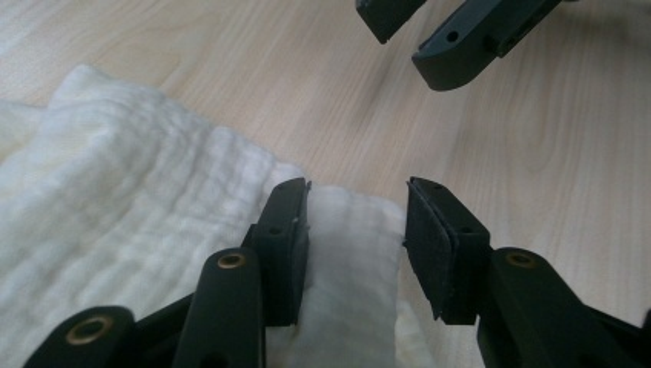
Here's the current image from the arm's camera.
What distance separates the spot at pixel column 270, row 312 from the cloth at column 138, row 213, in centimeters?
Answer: approx. 5.0cm
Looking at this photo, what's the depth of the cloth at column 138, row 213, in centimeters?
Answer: approx. 9.2cm
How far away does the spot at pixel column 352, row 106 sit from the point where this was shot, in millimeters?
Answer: approx. 146mm
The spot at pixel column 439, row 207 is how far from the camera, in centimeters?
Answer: approx. 7.9cm
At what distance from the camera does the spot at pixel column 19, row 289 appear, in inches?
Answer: approx. 3.0in
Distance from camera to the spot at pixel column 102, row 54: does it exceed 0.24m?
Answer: no
